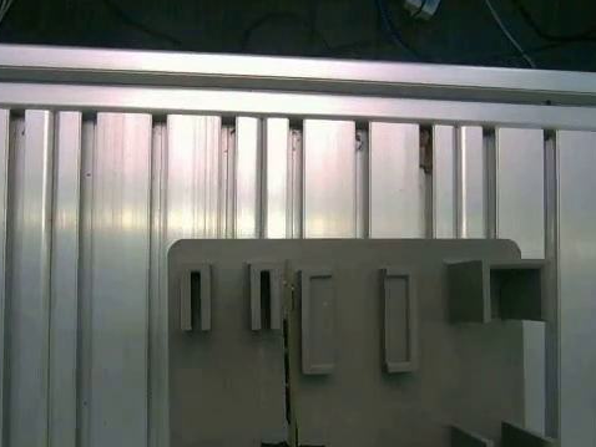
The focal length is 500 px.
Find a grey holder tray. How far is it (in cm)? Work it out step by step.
Position in the image: (407, 330)
Endpoints: (170, 374), (521, 374)
Span in the image = 521 - 170 = 351 px
True span: about 20.5 cm
Distance = focal length * true span / span in the image = 500 * 20.5 / 351 = 29.2 cm
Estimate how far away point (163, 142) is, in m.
0.290
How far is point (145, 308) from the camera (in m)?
0.281
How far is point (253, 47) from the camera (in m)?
1.115
